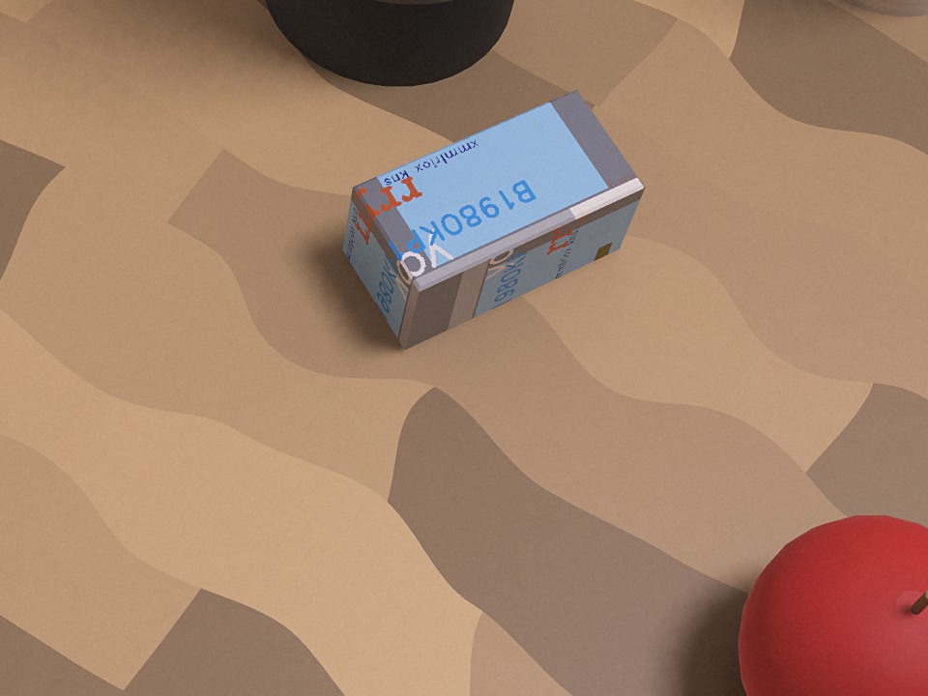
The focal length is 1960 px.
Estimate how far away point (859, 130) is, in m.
0.586
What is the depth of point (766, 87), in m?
0.589
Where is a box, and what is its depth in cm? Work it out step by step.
Location: (490, 217)
Opposite edges: (359, 277), (621, 154)
Size in the image = sqrt((621 - 359)^2 + (277 - 154)^2) = 289 px
Actual size ≈ 7.8 cm
Depth = focal length * actual size / size in the image = 1960 * 7.8 / 289 = 52.9 cm
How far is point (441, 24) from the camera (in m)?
0.547
